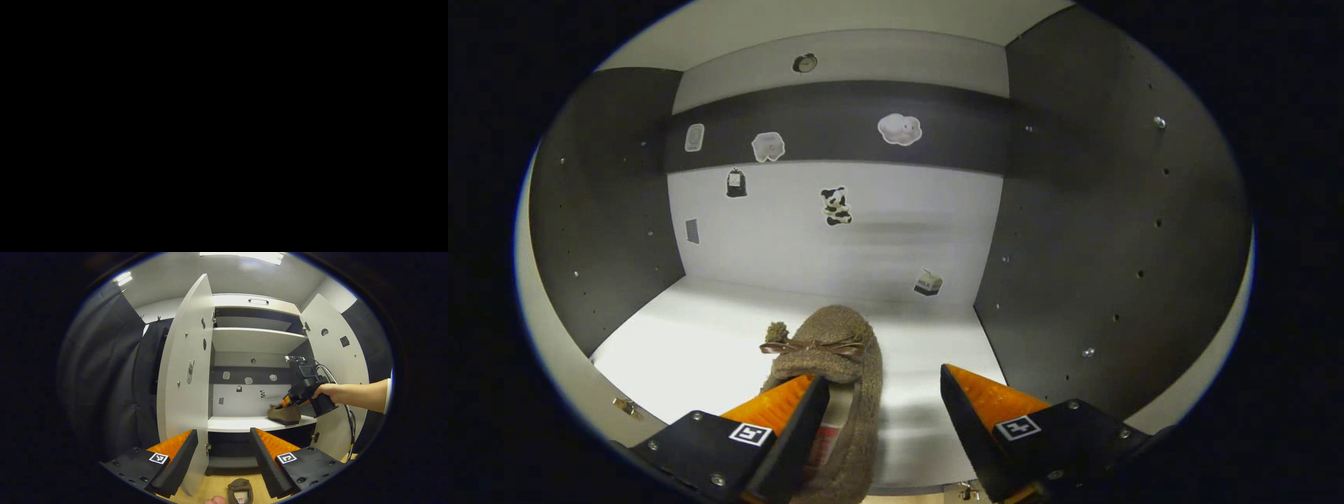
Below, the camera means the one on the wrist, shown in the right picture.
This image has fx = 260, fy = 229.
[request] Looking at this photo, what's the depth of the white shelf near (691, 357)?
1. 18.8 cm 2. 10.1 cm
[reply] 1. 18.8 cm
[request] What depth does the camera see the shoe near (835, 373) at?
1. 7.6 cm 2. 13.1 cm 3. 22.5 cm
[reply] 2. 13.1 cm
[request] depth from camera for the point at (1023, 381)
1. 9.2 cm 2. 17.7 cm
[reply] 2. 17.7 cm
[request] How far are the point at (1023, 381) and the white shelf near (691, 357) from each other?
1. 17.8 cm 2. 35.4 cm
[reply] 2. 35.4 cm
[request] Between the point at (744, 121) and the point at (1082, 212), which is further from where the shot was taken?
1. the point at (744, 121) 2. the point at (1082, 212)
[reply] 1. the point at (744, 121)
